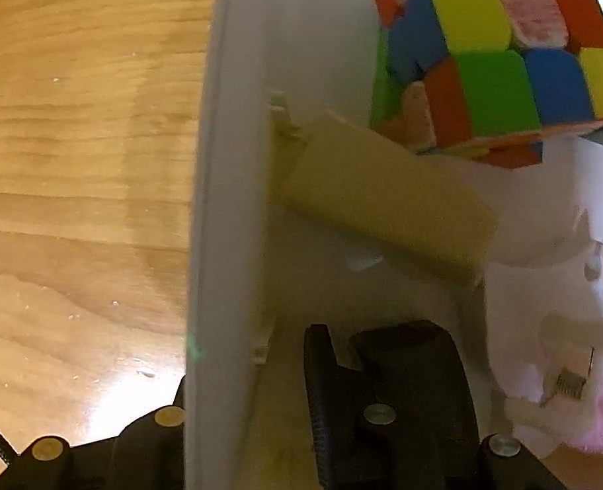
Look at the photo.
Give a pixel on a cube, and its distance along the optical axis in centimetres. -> [490, 42], 7.7cm
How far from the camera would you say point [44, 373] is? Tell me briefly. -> Looks like 14.8cm.
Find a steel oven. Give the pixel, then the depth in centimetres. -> I can't tell, because I don't see any steel oven.
